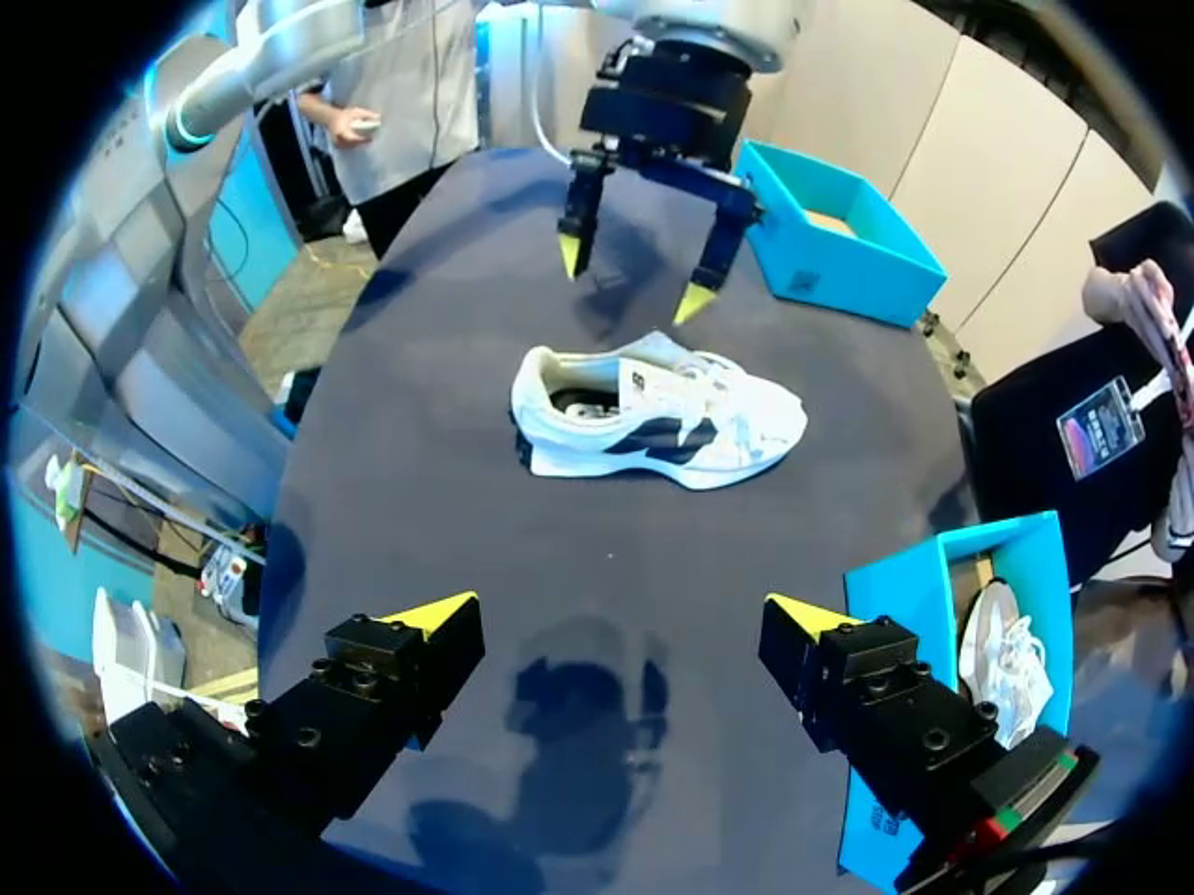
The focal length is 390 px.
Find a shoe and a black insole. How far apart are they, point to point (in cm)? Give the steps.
Shoe: pixel (665, 409), depth ≈ 30.9 cm
Black insole: pixel (562, 396), depth ≈ 36.3 cm
Difference in the image plane ≈ 9.2 cm
Depth difference = 36.3 − 30.9 = 5.4 cm
Distance = √(difference in the image plane² + depth difference²) = √(9.2² + 5.4²) = 10.7 cm
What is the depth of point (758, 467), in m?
0.38
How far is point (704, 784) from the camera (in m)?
0.26
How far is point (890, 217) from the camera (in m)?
0.53
